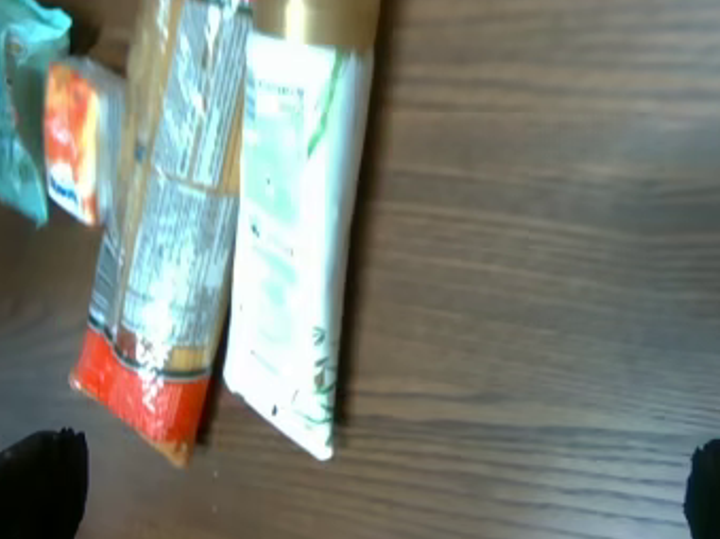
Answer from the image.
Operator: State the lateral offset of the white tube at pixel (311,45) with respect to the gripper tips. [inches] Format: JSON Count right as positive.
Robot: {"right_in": -1.1}
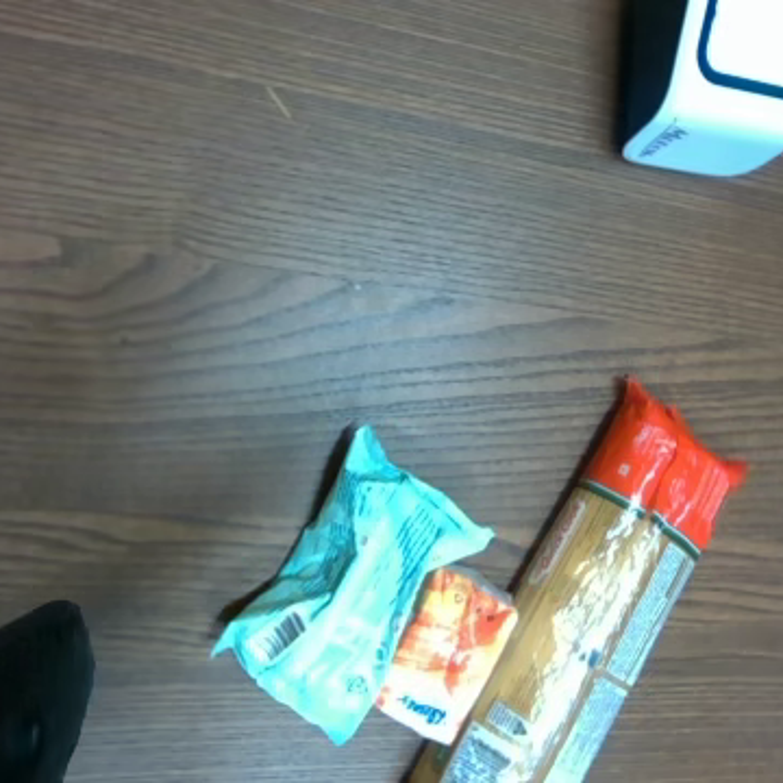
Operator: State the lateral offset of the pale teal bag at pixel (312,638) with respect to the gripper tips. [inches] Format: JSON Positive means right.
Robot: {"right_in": -2.5}
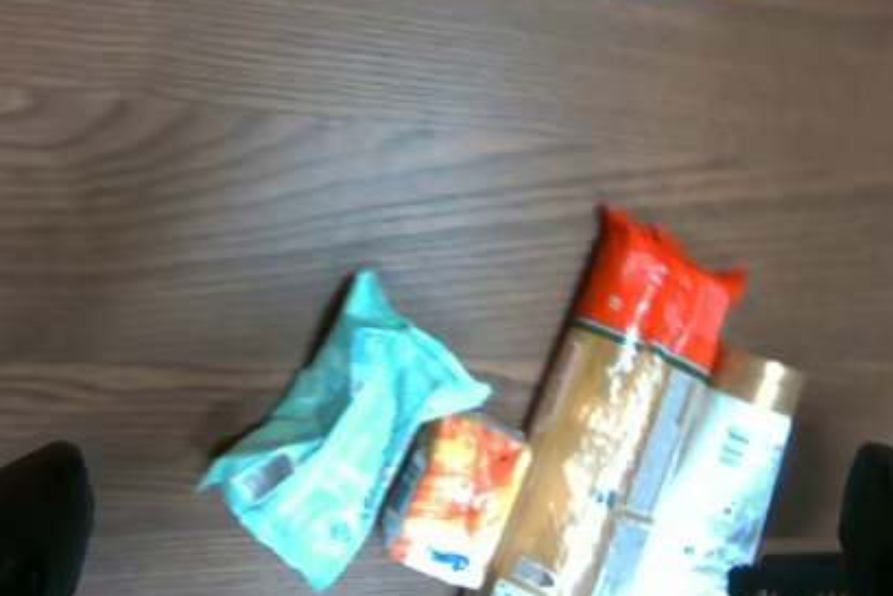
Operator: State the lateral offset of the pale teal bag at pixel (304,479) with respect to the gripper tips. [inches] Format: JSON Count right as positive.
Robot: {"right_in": -2.7}
